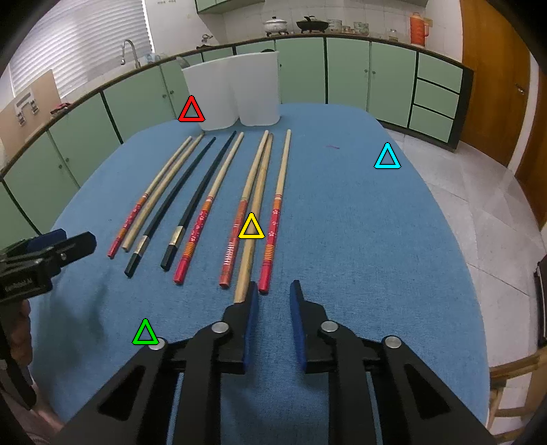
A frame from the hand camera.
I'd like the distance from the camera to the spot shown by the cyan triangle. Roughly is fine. Estimated at 9 in.
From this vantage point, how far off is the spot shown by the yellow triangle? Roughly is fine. It's roughly 7 in from the lens.
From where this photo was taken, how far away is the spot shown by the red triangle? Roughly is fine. Around 57 in.
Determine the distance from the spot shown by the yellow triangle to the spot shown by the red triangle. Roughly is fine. They're about 71 in apart.
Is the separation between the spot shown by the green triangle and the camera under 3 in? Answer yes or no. No.
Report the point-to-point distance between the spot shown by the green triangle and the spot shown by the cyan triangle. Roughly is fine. ~12 in
